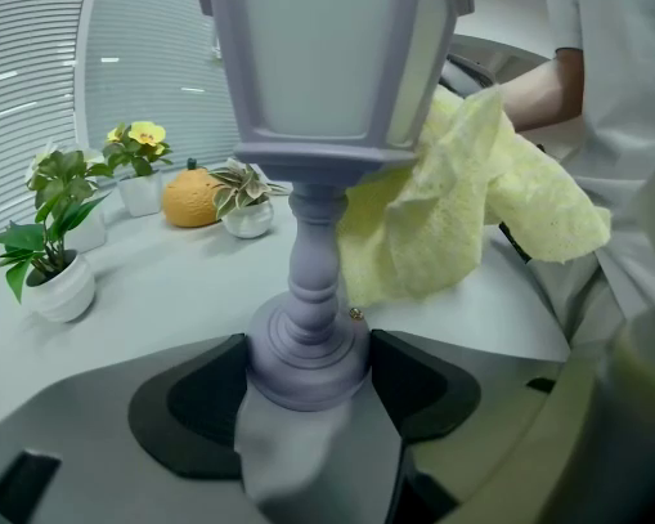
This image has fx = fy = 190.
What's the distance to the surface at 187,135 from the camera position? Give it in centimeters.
Its depth is about 56.9 centimeters.
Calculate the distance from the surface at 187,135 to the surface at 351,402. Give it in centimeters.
Roughly 94.8 centimeters in a straight line.
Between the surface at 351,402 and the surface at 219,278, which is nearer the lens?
The nearer one is the surface at 351,402.
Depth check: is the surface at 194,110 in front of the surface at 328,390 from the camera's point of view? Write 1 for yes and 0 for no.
0
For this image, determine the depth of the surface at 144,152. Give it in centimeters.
I'd estimate 18.7 centimeters.
